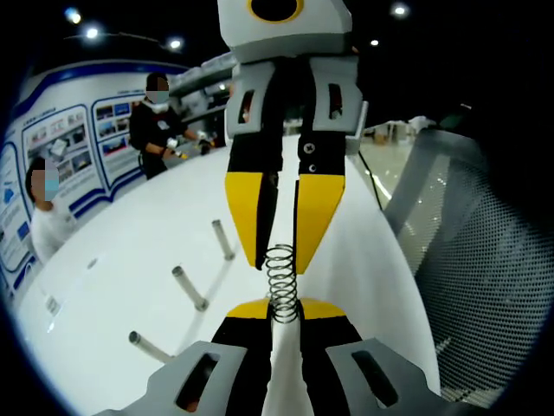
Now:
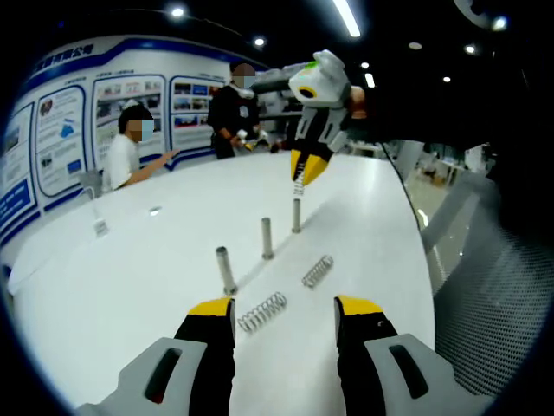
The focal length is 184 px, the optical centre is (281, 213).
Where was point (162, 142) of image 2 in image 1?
[95, 175]
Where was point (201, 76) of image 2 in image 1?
[120, 94]
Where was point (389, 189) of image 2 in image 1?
hidden
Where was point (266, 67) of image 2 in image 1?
[185, 68]
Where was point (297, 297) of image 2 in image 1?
hidden
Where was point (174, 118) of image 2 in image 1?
[102, 146]
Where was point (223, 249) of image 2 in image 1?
[137, 336]
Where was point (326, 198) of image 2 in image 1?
hidden
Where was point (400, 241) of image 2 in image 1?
[363, 232]
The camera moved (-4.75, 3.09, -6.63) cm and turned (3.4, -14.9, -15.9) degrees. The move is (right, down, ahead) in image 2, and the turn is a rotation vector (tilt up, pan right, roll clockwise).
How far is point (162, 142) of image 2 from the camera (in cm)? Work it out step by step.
In image 1: (95, 175)
Lens distortion: too large to triangulate
Depth by eye ≈ 170.4 cm
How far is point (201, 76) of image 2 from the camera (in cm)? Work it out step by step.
In image 1: (120, 94)
Lens distortion: too large to triangulate
Depth by eye ≈ 179.3 cm
